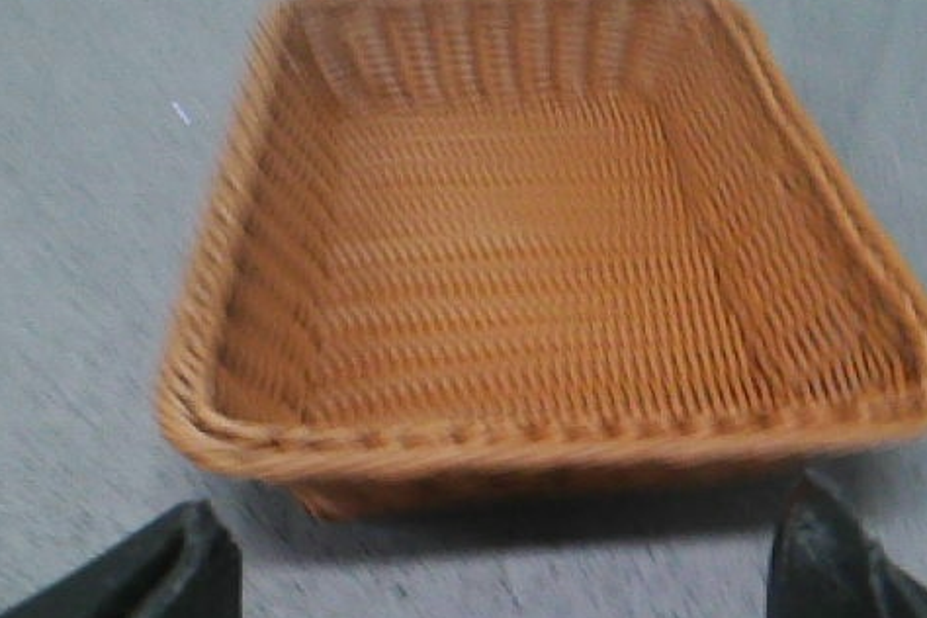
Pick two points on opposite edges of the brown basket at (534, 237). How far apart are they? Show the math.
Actual size ≈ 24.1 cm
Edges: (190, 270), (857, 197)
Apparent size = sqrt((857 - 190)^2 + (270 - 197)^2) = 671 px
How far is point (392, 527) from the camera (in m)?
0.32
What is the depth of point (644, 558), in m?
0.32
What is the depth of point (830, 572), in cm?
9.8
